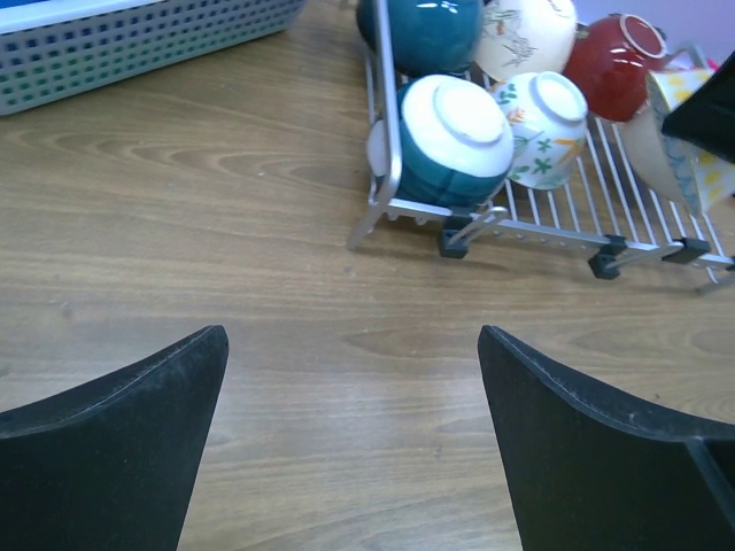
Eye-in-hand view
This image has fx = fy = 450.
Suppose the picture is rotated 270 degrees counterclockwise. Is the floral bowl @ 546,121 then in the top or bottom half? Bottom
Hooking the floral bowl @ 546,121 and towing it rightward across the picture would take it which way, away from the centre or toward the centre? Away from the centre
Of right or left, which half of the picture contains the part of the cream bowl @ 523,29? Right
